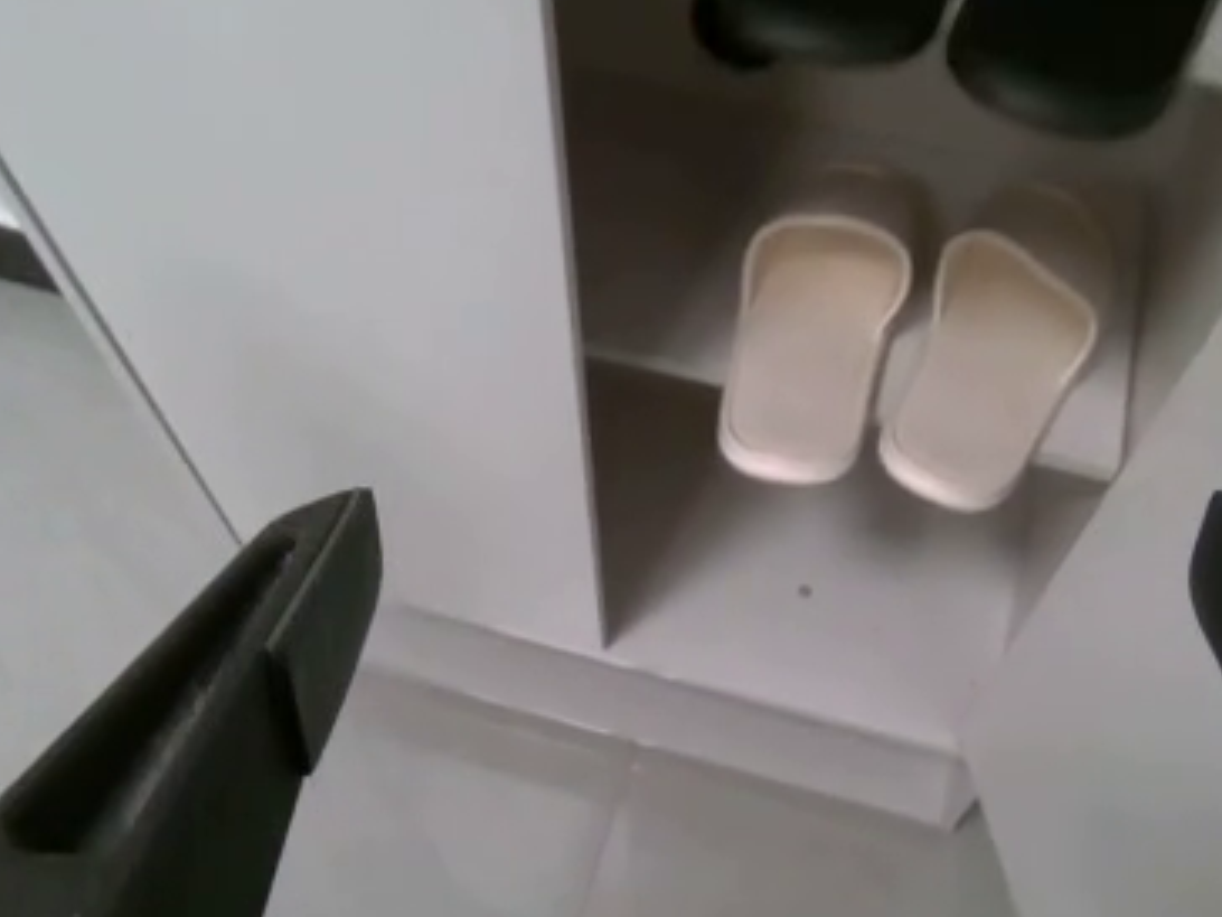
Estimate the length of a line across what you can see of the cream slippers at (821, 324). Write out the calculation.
True size ≈ 8.6 cm
Opposite edges: (743, 312), (889, 336)
Apparent size = √((889 − 743)² + (336 − 312)²) = 148 px
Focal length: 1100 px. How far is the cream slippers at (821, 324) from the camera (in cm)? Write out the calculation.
Depth = focal length × true size / apparent size = 1100 × 8.6 / 148 = 63.9 cm
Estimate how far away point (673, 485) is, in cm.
88.0
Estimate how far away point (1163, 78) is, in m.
0.398
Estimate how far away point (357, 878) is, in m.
0.888
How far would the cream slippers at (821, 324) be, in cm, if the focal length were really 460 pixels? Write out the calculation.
Depth = focal length × true size / apparent size = 460 × 8.6 / 148 = 26.7 cm
